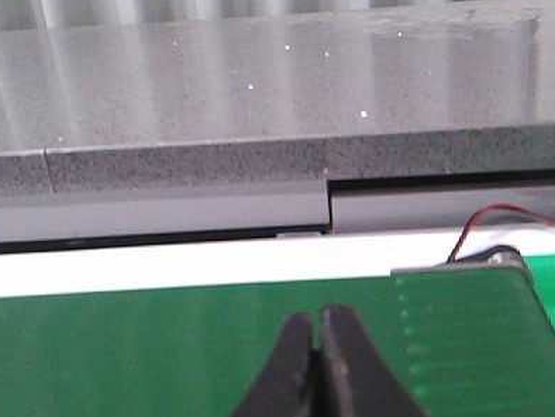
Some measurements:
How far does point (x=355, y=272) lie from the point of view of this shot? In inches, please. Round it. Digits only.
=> 21
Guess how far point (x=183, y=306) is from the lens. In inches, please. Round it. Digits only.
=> 15
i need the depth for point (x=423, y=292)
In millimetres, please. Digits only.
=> 376
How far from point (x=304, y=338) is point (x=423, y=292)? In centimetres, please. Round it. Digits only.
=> 29
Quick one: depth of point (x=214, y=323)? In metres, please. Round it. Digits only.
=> 0.37
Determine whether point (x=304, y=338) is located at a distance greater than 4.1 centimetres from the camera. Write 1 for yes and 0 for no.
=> 1
